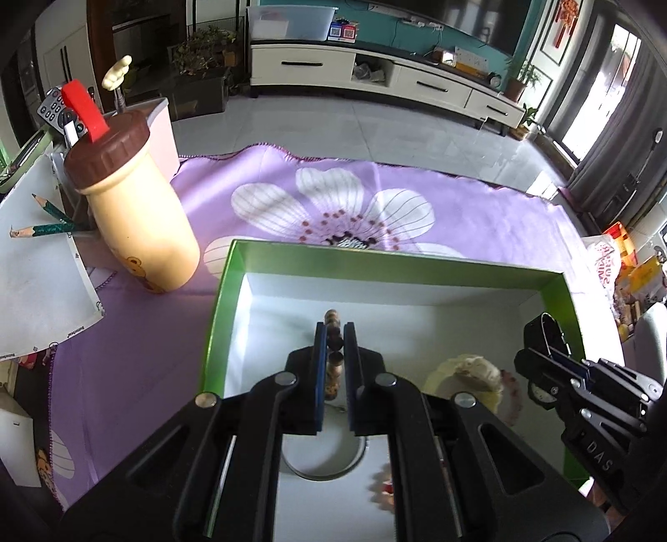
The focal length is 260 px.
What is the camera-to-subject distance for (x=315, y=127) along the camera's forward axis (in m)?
1.177

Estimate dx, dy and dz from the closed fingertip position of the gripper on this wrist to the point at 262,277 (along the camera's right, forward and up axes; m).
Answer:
(-0.048, 0.039, 0.026)

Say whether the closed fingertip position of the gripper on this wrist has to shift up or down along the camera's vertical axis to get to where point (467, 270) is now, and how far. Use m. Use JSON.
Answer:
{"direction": "up", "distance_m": 0.030}

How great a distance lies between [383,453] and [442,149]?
1492 millimetres

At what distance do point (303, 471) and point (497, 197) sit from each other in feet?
1.372

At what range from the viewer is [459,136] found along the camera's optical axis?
4.668 ft

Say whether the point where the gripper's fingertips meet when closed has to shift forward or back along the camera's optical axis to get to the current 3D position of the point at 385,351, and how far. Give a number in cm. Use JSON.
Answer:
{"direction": "forward", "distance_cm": 5.6}

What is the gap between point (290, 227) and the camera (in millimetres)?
241

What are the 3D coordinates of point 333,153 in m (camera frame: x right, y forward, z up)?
(0.000, 1.072, 0.497)

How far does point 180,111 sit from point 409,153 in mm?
1319

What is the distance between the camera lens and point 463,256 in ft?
0.832

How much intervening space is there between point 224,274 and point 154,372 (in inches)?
4.54

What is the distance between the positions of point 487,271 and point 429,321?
0.220 ft

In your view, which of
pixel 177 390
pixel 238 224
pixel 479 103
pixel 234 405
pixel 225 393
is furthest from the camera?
pixel 479 103

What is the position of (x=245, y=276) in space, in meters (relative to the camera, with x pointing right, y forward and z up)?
(-0.060, 0.166, -0.008)

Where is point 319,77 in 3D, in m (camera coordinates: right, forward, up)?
(-0.084, 1.229, 1.113)

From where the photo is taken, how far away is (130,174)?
10.6cm

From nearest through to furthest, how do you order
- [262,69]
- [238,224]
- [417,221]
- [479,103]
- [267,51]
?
[238,224] < [417,221] < [267,51] < [262,69] < [479,103]

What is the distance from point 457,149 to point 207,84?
1.492 meters

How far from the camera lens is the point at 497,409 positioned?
0.164m

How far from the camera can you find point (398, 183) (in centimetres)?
30.0

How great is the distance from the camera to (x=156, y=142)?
19.8cm

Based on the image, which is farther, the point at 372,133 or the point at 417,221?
the point at 372,133

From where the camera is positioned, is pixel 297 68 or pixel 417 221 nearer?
pixel 417 221

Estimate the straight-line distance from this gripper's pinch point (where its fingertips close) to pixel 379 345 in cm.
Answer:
7.3

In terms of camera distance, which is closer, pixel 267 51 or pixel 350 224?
pixel 350 224

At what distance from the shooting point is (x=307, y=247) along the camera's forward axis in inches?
5.60
